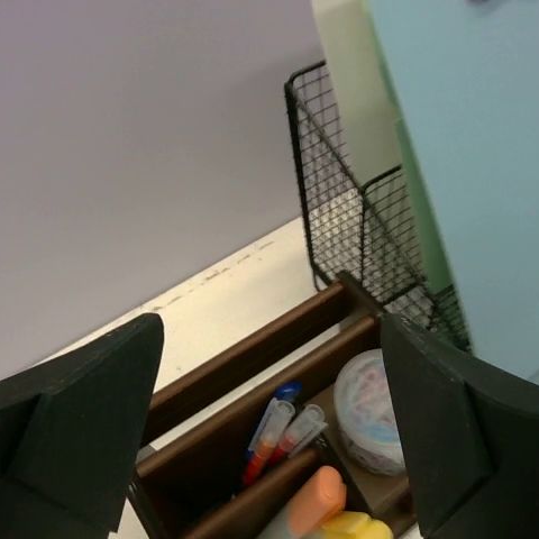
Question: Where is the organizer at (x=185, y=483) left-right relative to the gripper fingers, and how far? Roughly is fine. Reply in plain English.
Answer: Probably 2 inches left.

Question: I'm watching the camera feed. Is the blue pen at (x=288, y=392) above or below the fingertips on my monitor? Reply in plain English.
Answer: The blue pen at (x=288, y=392) appears below the fingertips in the photo.

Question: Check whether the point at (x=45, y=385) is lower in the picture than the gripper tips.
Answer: Yes.

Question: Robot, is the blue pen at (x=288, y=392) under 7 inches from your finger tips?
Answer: yes

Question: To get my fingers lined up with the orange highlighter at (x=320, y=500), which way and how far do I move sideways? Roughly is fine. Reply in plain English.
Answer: My estimate is 1 inch right.

